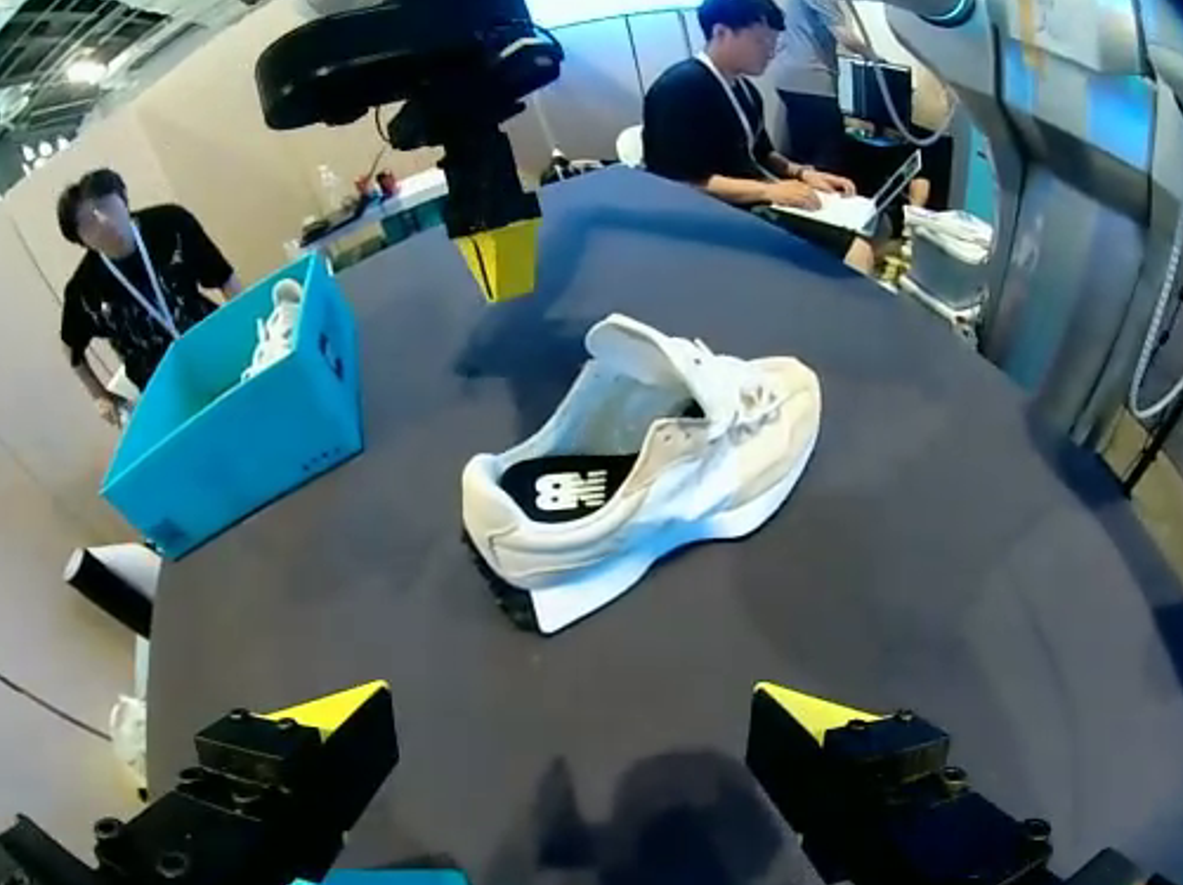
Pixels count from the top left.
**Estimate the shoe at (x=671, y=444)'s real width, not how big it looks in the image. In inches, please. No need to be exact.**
5 inches

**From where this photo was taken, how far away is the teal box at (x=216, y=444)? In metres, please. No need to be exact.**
0.41 metres

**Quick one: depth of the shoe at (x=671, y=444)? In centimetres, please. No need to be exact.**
27 centimetres

